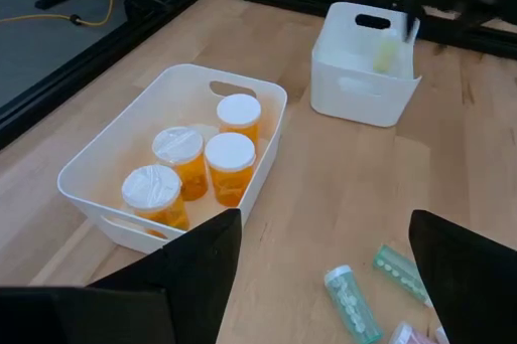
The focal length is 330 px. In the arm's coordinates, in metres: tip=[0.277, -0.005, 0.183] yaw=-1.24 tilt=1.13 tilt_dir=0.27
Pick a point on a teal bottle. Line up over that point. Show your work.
Teal bottle: pixel (352, 301)
Spot straight below the gripper: below the image
Offset right in the image ≈ 0.062 m
Offset up in the image ≈ 0.053 m
Image right, in the arm's axes = (cos(yaw), sin(yaw)) = (cos(-1.24), sin(-1.24)) = (0.325, -0.946)
Image up, in the arm's axes = (-sin(yaw), cos(yaw)) = (0.946, 0.325)
Move = offset right × image right + offset up × image up = 0.062 × (0.325, -0.946) + 0.053 × (0.946, 0.325) = (0.070, -0.041) m
New position = tip + move = (0.277, -0.005) + (0.070, -0.041) = (0.347, -0.046) m
Length of the move = √(0.070² + (-0.041)²) = 0.081 m
Lined up before moving (within 0.02 m)? 0.081 ≥ 0.02, so no
